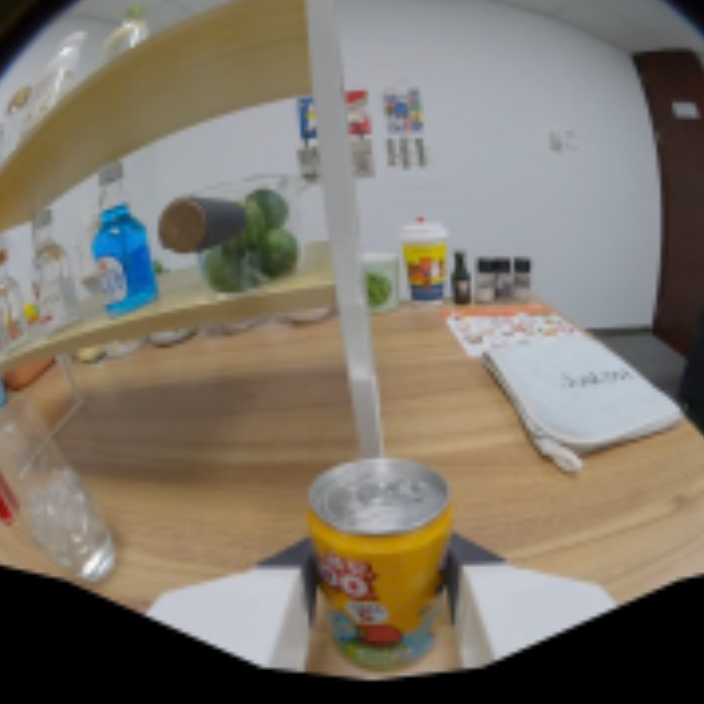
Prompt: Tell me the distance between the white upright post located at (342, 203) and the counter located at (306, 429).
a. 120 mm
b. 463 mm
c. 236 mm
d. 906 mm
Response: c

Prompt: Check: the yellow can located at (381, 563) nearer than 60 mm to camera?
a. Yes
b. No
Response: b

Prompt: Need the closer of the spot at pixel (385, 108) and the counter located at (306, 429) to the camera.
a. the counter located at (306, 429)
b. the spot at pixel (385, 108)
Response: a

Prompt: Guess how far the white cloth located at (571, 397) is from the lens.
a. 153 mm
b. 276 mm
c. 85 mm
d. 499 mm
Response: b

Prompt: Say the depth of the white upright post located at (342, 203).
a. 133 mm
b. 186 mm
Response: a

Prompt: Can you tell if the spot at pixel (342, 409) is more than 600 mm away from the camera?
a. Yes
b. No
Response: b

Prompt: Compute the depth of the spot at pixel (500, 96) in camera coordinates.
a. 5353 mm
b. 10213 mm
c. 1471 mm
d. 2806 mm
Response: c

